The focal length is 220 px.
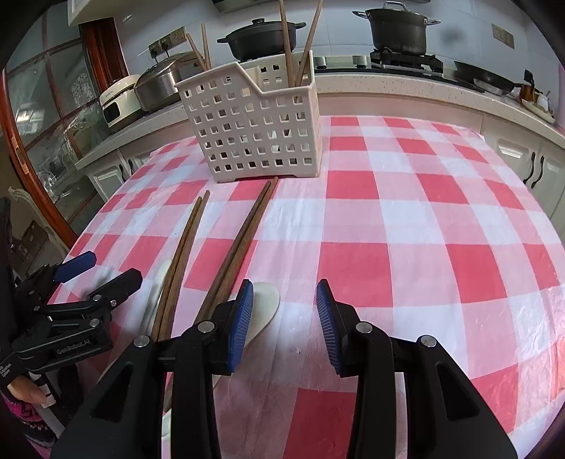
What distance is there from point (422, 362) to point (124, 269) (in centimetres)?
28.1

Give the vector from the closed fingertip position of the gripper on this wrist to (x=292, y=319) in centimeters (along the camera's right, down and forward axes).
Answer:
(0.5, 2.1, 1.1)

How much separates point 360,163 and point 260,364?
0.251m

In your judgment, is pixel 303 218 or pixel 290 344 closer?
pixel 290 344

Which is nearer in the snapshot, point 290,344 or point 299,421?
point 299,421

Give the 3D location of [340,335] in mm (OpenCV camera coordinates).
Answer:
(22, 40, 77)

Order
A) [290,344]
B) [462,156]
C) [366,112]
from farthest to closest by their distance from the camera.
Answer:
1. [366,112]
2. [462,156]
3. [290,344]

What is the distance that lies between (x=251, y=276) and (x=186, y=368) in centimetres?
11.6

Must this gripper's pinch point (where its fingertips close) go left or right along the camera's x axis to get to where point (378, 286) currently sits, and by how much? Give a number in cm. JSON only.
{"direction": "right", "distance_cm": 6.7}

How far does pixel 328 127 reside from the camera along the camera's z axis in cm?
37.0

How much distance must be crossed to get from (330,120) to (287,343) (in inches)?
16.28

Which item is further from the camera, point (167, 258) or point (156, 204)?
point (156, 204)

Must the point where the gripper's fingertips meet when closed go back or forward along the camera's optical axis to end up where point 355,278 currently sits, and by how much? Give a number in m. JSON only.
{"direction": "forward", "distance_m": 0.024}

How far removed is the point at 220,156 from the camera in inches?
9.99

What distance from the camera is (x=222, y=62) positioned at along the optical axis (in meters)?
0.800

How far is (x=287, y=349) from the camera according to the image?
12.6 centimetres

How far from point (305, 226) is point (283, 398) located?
5.64 inches

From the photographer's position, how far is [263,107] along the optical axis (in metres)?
0.197

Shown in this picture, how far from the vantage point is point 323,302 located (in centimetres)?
10.6

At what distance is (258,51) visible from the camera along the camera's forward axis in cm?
49.8

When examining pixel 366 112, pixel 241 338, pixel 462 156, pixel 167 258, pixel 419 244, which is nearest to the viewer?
pixel 241 338

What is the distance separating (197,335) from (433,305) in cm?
14.8

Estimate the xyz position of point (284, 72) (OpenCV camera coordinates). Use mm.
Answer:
(1, -205, 223)

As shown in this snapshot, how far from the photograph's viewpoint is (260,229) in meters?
0.207

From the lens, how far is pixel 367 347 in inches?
2.63

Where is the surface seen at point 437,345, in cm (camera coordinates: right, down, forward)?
(5.9, 4.3, 6.0)

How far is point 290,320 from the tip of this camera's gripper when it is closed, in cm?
2.5
